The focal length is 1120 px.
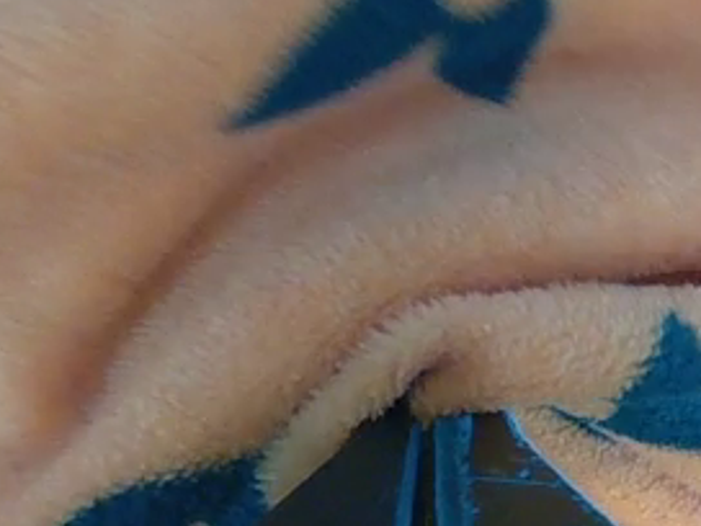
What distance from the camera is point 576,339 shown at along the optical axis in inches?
5.13

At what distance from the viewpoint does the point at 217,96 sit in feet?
0.406

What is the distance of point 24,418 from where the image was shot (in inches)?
5.10

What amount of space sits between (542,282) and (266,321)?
0.034m

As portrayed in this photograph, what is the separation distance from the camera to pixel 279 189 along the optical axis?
0.128 m

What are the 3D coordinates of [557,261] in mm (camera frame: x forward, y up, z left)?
(132, 0, -25)

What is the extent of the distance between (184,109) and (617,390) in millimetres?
60

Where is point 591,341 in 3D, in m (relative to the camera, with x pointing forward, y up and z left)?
(0.131, -0.009, -0.029)

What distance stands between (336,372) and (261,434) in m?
0.011

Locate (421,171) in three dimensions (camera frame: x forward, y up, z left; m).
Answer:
(0.128, 0.011, -0.008)

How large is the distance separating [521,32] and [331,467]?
5.7 centimetres

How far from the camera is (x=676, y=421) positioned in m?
0.138

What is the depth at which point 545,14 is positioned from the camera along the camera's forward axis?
132 mm

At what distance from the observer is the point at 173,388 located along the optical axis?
0.125m

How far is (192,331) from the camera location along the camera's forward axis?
0.125m

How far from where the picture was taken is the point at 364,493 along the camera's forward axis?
0.103 m

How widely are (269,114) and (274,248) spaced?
0.050 feet
